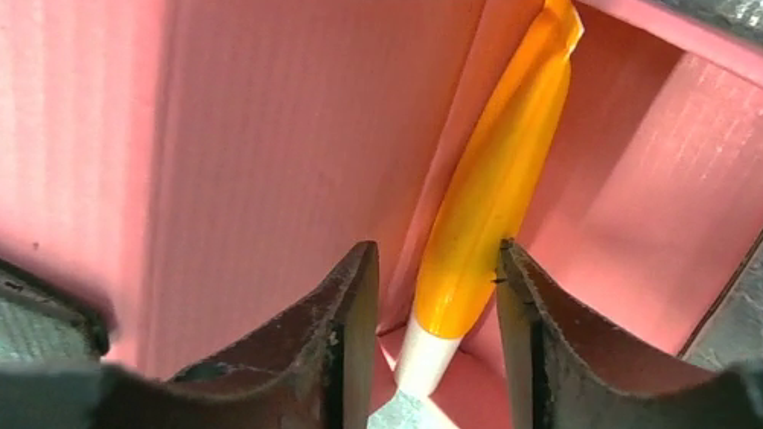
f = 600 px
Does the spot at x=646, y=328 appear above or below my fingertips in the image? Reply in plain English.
In the image, the spot at x=646, y=328 is below the fingertips.

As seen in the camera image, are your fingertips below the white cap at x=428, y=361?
No.

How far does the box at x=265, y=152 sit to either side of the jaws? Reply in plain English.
The left/right displacement of the box at x=265, y=152 relative to the tool tip is 3.0 cm left.

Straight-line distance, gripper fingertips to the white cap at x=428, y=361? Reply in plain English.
The distance separating the white cap at x=428, y=361 from the fingertips is 3.6 cm.

